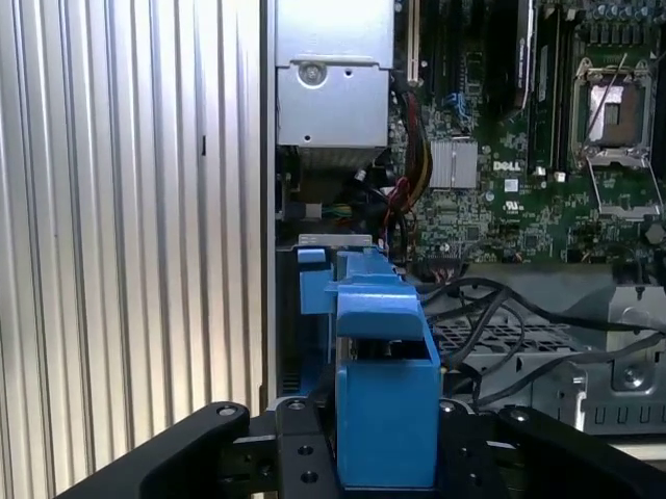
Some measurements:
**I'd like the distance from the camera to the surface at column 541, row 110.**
About 36.6 centimeters

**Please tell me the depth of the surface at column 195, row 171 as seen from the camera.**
About 38.8 centimeters

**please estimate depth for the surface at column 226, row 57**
About 38.4 centimeters

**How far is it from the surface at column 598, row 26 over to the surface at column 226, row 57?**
About 34.6 centimeters

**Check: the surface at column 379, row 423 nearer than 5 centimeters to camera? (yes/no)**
No

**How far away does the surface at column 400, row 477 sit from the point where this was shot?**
About 9.8 centimeters

